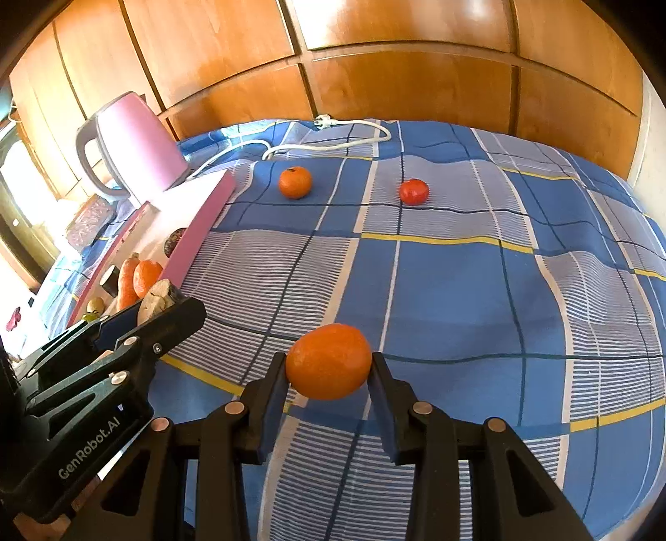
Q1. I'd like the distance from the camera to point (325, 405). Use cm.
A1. 13.7

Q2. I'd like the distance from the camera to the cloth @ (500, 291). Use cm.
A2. 15.8

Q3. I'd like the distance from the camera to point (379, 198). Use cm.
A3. 25.0

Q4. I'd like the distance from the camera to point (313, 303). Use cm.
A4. 18.5

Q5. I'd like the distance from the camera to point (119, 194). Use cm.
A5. 33.4

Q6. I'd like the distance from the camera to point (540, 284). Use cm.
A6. 14.9

